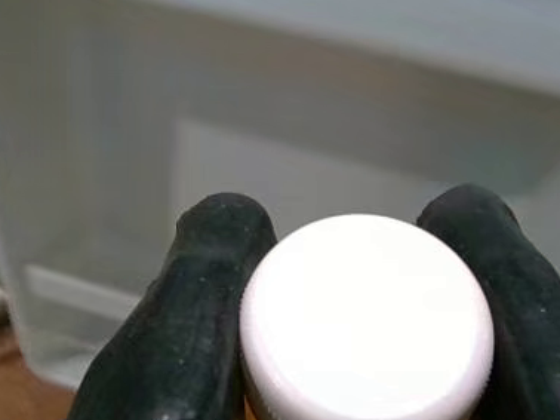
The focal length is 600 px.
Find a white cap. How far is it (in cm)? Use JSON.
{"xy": [368, 339], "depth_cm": 6.4}
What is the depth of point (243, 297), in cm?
7.0
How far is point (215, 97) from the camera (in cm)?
38.4
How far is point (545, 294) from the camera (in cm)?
6.7
